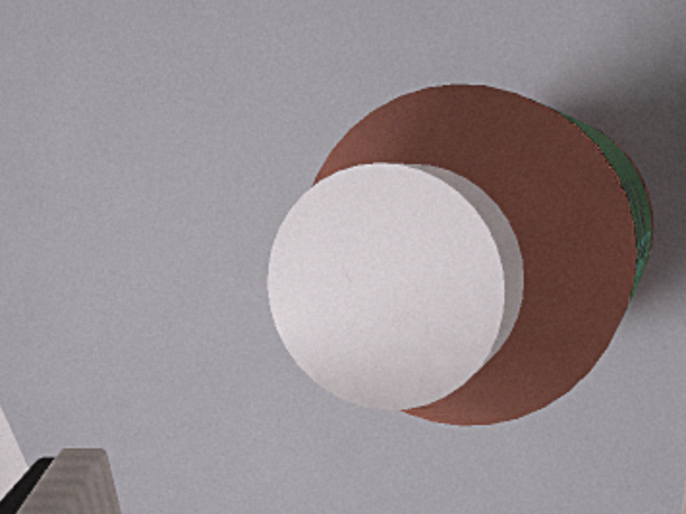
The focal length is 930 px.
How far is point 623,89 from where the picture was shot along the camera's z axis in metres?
0.220

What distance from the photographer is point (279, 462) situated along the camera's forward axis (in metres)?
0.262

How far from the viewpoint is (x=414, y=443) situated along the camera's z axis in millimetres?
247

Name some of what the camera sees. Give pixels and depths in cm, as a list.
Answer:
- bottle (449, 261): 10.9 cm

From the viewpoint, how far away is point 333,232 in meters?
0.114

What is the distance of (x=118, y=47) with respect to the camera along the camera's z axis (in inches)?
10.50

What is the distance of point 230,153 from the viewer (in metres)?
0.258

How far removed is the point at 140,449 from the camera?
0.277m
